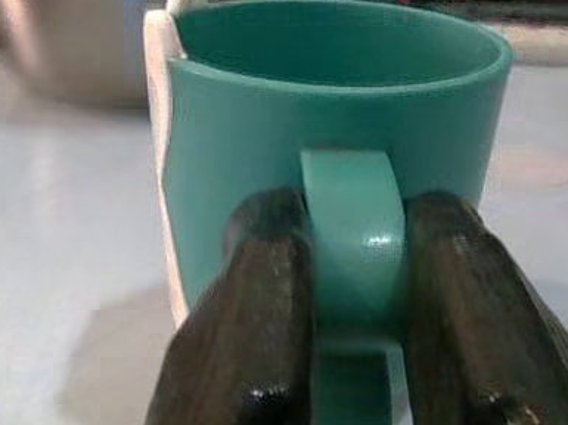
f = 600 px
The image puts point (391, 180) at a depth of 4 inches.
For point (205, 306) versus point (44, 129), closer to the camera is point (205, 306).
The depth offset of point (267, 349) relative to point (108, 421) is -4 inches.
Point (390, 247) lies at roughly 3 inches from the camera.
